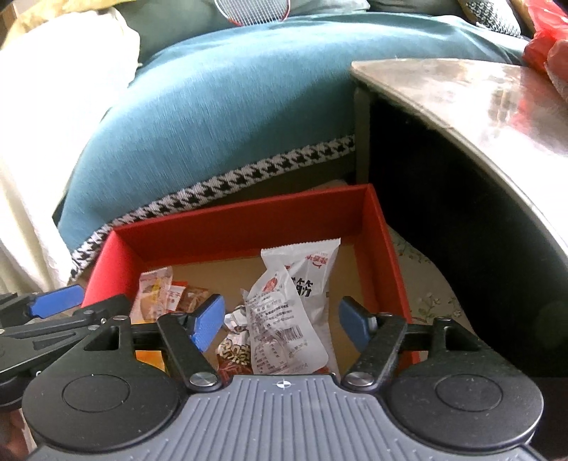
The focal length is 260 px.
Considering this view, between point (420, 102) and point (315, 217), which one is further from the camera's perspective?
point (315, 217)

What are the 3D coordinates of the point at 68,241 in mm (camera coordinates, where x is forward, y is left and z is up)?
(237, 245, -2)

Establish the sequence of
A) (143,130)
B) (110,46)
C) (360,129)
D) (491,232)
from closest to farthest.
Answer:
(491,232), (143,130), (360,129), (110,46)

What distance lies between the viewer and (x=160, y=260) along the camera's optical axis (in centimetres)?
29.6

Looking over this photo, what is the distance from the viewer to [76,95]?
0.819 ft

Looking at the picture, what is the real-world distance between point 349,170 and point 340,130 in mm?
67

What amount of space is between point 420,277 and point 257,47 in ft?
1.165

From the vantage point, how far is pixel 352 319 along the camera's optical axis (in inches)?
4.25

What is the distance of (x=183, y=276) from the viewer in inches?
11.18

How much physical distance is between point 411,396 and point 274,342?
0.458 feet

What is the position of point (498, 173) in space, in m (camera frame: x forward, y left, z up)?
(0.108, -0.123, 0.037)

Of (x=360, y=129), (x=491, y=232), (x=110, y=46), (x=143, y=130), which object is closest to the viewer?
(x=491, y=232)

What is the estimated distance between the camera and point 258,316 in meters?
0.189

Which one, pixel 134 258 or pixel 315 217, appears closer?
pixel 315 217

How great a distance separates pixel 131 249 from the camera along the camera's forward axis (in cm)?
28.4

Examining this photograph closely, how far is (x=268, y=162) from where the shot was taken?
0.878 feet

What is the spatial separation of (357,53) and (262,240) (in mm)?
239

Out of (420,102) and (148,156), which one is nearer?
(420,102)

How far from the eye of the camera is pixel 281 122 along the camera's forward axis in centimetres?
24.6

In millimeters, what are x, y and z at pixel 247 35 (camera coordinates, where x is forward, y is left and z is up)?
(435, 67, 432)

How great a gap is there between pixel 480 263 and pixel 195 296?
260 millimetres

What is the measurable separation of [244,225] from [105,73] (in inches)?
15.43

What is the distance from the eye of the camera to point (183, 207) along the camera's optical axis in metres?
0.265
